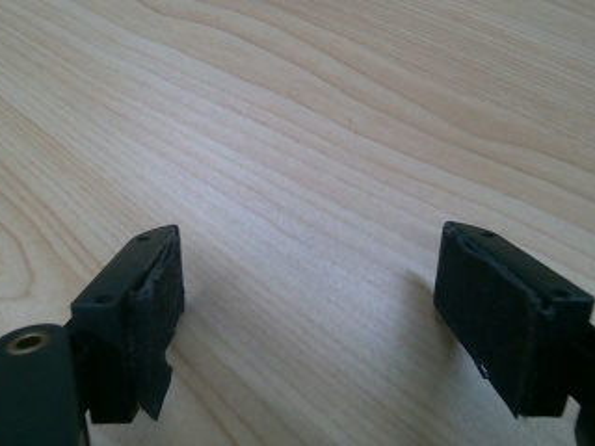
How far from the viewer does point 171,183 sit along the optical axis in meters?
0.123

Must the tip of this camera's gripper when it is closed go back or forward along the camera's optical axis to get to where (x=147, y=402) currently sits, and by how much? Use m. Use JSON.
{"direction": "back", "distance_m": 0.045}

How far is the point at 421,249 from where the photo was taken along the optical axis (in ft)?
0.378

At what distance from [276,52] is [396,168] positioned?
67 millimetres

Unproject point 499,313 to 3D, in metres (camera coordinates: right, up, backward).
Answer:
(0.035, -0.016, -0.072)

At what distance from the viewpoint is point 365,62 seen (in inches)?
6.03

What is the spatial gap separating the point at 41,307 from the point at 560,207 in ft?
0.490

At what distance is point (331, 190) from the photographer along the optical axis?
12.4 cm

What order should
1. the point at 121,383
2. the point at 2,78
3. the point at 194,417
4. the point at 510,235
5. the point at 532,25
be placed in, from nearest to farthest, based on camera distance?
1. the point at 121,383
2. the point at 194,417
3. the point at 510,235
4. the point at 2,78
5. the point at 532,25

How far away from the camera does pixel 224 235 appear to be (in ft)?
0.378

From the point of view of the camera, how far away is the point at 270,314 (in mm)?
104

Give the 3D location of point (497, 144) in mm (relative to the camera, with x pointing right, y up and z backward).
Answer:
(65, 26, -135)

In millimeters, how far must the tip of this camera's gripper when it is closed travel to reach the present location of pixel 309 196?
18

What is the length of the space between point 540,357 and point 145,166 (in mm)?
112

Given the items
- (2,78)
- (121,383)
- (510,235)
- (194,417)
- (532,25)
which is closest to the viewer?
(121,383)

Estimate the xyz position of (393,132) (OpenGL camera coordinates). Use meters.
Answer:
(0.032, 0.030, -0.136)

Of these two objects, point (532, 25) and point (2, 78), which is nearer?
point (2, 78)

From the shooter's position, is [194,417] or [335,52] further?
[335,52]

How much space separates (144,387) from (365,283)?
6.3cm

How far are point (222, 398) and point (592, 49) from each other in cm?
18.2

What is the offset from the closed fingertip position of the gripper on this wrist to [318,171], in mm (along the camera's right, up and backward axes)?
(4, 22, -14)

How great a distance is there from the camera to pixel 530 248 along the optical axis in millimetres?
117

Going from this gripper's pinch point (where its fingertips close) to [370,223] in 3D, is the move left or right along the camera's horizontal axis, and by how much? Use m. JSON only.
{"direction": "right", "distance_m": 0.018}

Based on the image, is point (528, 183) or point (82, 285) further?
point (528, 183)

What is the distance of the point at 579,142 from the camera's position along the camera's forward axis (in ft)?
0.449

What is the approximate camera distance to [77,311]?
6.0cm

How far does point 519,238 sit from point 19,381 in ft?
0.397
